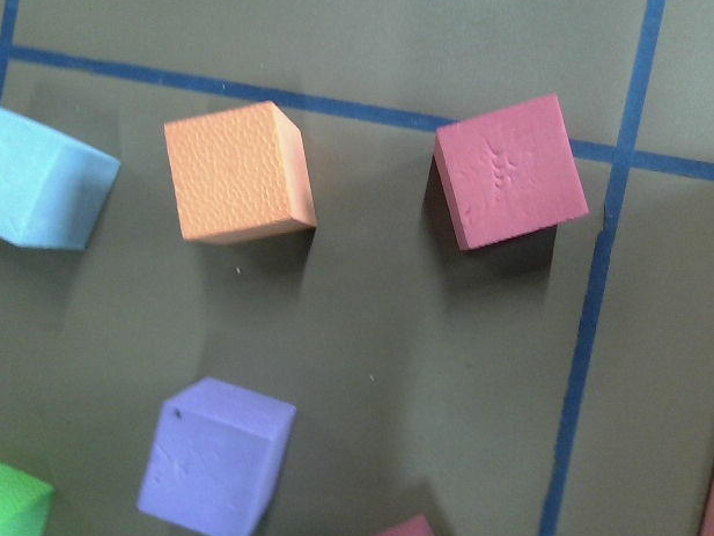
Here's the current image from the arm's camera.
From the look of it, the spot at x=355, y=58 is 12.8 inches from the camera.
Looking through the camera, the spot at x=281, y=61 is about 13.0 inches away.
Relative to the camera, the spot at x=323, y=83 sits at a depth of 12.9 inches.
The photo places the spot at x=273, y=504 at a depth of 13.2 inches.
The estimated depth of the spot at x=653, y=43 from the camera is 12.0 inches.
